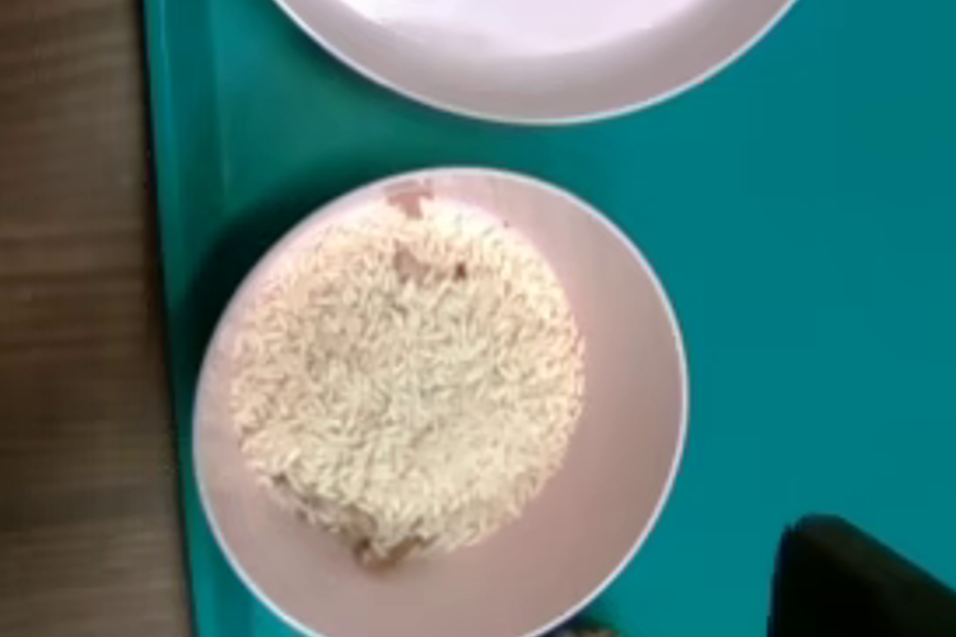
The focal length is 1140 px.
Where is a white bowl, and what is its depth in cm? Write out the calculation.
Pixel: (449, 607)
Opposite edges: (197, 416), (684, 416)
Span in the image = 684 - 197 = 487 px
Physical span ~ 11.9 cm
Distance from the camera = focal length * physical span / span in the image = 1140 * 11.9 / 487 = 27.9 cm
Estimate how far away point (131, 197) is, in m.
0.294
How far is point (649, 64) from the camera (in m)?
0.310
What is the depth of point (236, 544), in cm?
26.6
